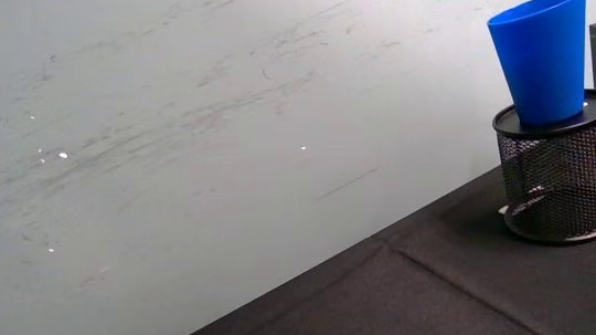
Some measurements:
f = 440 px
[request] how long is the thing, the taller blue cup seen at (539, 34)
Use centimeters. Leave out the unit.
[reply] 9.4
